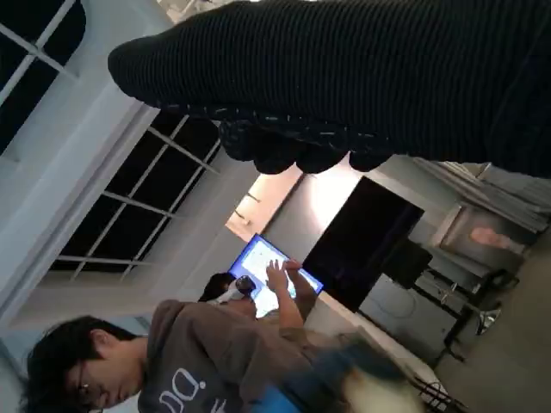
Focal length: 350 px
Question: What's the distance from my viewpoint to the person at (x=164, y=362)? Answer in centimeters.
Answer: 73 centimeters.

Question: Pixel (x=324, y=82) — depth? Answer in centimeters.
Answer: 7 centimeters.

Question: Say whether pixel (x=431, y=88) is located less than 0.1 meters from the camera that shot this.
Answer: Yep.

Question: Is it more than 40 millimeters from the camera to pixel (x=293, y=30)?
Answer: Yep.

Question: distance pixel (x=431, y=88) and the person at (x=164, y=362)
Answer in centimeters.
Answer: 80 centimeters.

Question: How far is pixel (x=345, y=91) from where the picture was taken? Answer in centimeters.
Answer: 7 centimeters.

